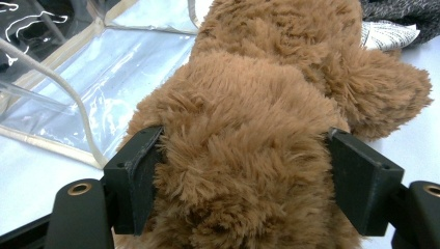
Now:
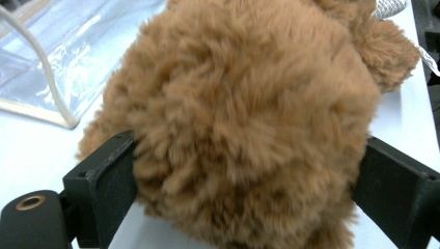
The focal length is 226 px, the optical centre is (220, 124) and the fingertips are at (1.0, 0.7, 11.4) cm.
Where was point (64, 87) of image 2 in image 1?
[97, 127]
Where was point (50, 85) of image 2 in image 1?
[84, 125]
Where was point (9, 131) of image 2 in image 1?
[47, 170]
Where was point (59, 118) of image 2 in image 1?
[91, 159]
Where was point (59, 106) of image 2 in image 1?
[92, 147]
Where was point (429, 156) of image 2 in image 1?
out of view
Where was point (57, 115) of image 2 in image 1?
[89, 156]
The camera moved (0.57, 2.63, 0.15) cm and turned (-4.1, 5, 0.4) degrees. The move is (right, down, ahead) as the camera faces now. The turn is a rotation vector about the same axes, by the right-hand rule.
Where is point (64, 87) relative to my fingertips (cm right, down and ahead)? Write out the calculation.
In image 1: (97, 127)
Lens distortion: small
With the camera's turn undone = (97, 127) rotated by (4.1, -5, -0.4) degrees = (70, 112)
Disparity in y = 112 - 87 = 25 px
Pixels from centre = 112 - 124 = -12 px
Depth = (focal length * move down - pixels from centre * move ahead) / disparity = (226 * 2.63 - (-12) * 0.15) / 25 = (594.38 - (-1.8)) / 25 = 596.18 / 25 = 23.8 cm
Right of the camera = (x - centre x) * depth / focal length = (64 - 220) * 23.8 / 226 = -16.4 cm
Down from the camera = (y - centre y) * depth / focal length = (87 - 124) * 23.8 / 226 = -3.9 cm
From the fingertips = (right, down, depth) - fingertips = (-16.4, -3.9, 23.8) - (1.0, 0.7, 11.4) = (-17.4, -4.6, 12.4) cm
Between the fingers? no
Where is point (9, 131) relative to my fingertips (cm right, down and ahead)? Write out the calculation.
In image 1: (47, 170)
Lens distortion: small
With the camera's turn undone = (47, 170) rotated by (4.1, -5, -0.4) degrees = (16, 158)
Disparity in y = 158 - 131 = 27 px
Pixels from centre = 158 - 124 = 34 px
Depth = (focal length * move down - pixels from centre * move ahead) / disparity = (226 * 2.63 - 34 * 0.15) / 27 = (594.38 - 5.1) / 27 = 589.28 / 27 = 21.8 cm
Right of the camera ~ -20.5 cm
Down from the camera ~ 0.6 cm
From the fingertips = (right, down, depth) - fingertips = (-20.5, 0.6, 21.8) - (1.0, 0.7, 11.4) = (-21.5, -0.1, 10.4) cm
Between the fingers? no
